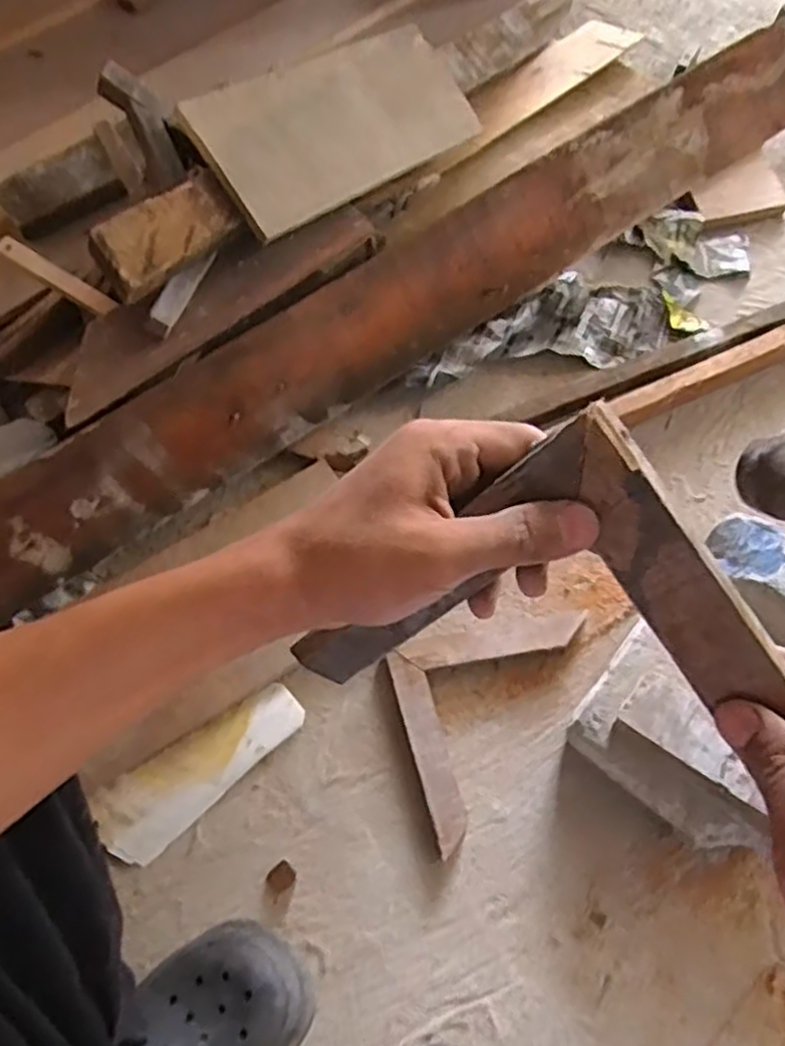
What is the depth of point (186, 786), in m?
0.665
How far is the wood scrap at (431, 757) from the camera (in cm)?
66.9
